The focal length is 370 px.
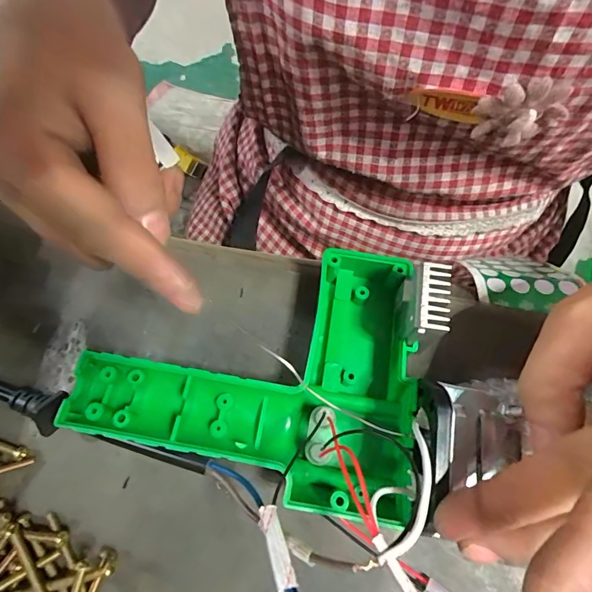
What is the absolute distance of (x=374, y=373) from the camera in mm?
188

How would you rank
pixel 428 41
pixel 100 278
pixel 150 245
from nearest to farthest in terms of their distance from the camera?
pixel 150 245, pixel 428 41, pixel 100 278

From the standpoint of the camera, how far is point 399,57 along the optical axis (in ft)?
0.539

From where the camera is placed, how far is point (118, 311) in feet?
0.687

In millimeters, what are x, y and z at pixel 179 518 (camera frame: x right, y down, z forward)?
(-54, 104, 172)

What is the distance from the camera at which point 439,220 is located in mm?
267

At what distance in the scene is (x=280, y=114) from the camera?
0.236 meters

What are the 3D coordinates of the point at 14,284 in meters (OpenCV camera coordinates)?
(-0.174, -0.007, 0.227)

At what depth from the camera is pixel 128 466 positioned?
0.583ft

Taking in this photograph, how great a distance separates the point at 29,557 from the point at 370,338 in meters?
0.182

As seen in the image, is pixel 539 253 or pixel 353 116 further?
pixel 539 253

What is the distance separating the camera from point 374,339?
19.5 centimetres

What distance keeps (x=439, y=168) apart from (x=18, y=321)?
0.267 meters

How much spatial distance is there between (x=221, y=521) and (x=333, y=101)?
0.223m

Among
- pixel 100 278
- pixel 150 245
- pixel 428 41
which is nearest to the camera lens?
pixel 150 245

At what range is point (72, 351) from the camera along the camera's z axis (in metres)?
0.203

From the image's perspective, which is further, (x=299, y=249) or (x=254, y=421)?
(x=299, y=249)

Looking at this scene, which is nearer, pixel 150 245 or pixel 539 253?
pixel 150 245

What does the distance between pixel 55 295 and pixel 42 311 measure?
1.1cm

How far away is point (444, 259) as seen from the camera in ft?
0.964

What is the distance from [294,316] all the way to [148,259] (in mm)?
95

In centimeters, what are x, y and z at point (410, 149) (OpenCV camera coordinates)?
(7.1, -9.0, 22.6)

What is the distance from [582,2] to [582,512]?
15.9cm
